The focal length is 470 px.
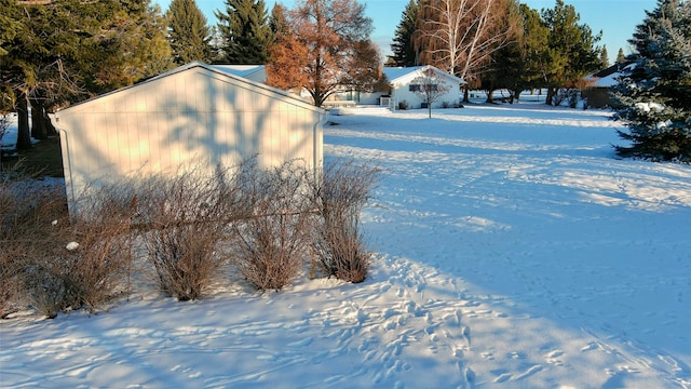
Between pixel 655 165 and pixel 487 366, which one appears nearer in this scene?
pixel 487 366

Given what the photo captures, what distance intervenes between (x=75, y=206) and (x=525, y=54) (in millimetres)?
45826

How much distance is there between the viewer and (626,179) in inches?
443

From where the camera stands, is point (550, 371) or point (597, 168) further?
point (597, 168)

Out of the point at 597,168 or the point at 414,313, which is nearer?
the point at 414,313

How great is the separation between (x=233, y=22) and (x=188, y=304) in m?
46.8

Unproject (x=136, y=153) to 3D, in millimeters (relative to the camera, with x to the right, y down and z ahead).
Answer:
(-3636, -705, 8125)

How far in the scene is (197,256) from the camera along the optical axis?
17.4 feet

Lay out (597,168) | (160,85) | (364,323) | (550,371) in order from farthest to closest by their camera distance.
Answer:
1. (597,168)
2. (160,85)
3. (364,323)
4. (550,371)

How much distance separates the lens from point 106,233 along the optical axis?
4988 millimetres

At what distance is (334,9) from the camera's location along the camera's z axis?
2717cm

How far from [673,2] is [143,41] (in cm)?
1526

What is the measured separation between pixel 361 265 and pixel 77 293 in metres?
3.27

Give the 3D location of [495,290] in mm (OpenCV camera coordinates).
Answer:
(1802, 1151, 5625)

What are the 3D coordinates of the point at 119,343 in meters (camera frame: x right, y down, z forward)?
(-2.06, 1.35, 4.25)

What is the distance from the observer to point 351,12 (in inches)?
1076

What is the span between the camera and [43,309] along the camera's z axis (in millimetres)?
4887

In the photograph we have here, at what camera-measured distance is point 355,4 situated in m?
27.4

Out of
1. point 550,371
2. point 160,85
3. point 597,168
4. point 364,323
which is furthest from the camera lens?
point 597,168

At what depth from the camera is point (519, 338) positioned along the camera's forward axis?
4344mm

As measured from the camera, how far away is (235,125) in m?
8.52

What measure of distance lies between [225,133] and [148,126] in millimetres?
1293

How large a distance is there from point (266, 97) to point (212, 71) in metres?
1.03
